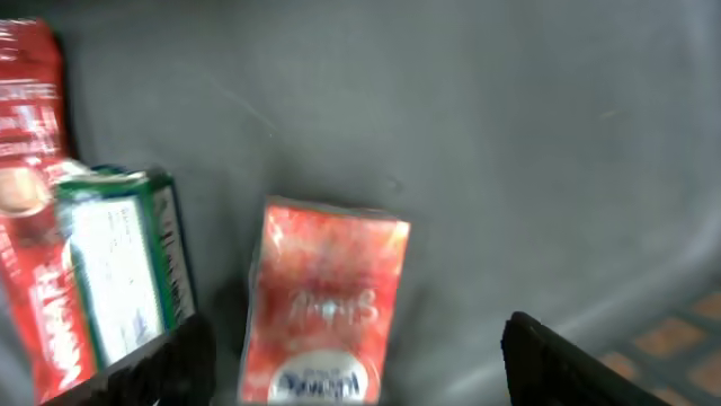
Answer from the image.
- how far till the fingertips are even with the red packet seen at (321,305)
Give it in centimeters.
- Around 1.9 centimeters to go.
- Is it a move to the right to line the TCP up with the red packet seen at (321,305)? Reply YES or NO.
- NO.
